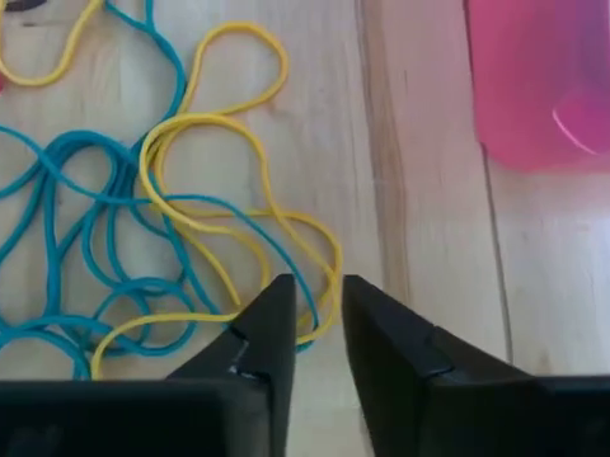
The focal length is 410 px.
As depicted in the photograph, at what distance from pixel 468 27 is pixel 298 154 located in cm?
8.5

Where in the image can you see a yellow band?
(228, 178)

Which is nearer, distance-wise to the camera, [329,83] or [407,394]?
[407,394]

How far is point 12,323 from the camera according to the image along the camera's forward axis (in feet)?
0.43

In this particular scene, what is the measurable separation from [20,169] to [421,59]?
0.15 m

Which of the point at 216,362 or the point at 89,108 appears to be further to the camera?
the point at 89,108

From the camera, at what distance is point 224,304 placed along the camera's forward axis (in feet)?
0.46

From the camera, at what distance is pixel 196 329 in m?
0.14

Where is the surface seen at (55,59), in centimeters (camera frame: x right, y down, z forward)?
(-8.7, -5.9, 14.0)

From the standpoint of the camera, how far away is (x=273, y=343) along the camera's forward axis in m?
0.07

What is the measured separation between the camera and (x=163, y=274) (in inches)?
5.46

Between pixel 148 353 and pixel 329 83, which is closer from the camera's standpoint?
pixel 148 353

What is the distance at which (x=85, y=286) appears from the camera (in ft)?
0.44

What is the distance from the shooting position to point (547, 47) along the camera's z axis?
4.54 inches

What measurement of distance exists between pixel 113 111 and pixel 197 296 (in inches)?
2.79

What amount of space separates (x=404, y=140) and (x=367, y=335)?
91mm

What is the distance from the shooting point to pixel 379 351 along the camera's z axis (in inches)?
3.19

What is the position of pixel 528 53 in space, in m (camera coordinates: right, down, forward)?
(0.066, -0.052, 0.124)
